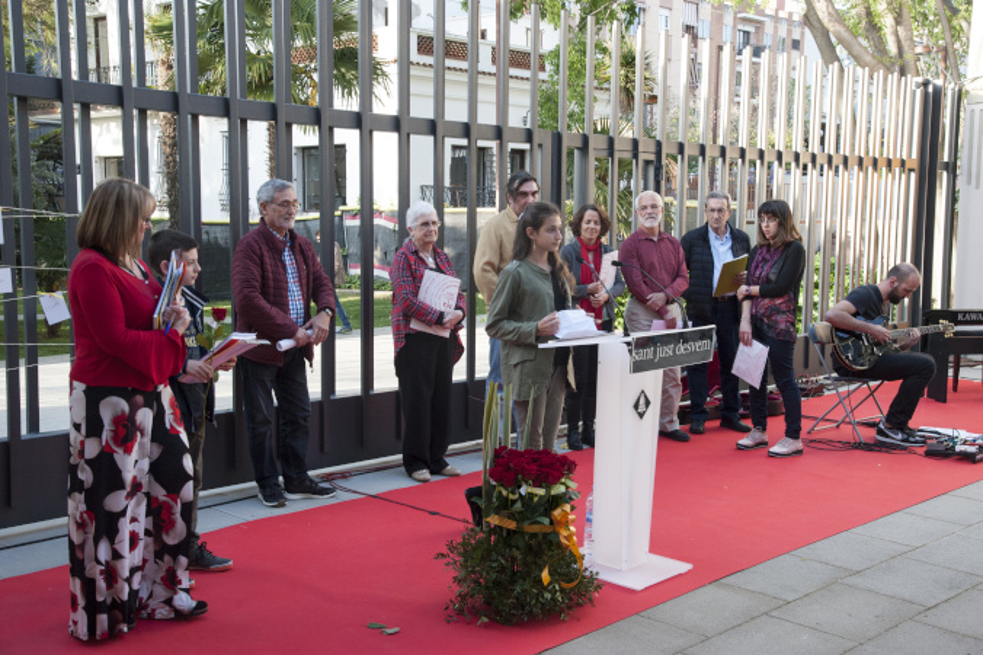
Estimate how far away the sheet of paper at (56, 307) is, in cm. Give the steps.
Opposite edges: (49, 293), (59, 323)
Physical size ≈ 15.7 cm
Size in pixels = √((59 - 49)² + (323 - 293)²) = 32 px
Focal length ≈ 990 px
Distance from the camera = focal length × physical size / size in pixels = 990 × 15.7 / 32 = 485.7 cm
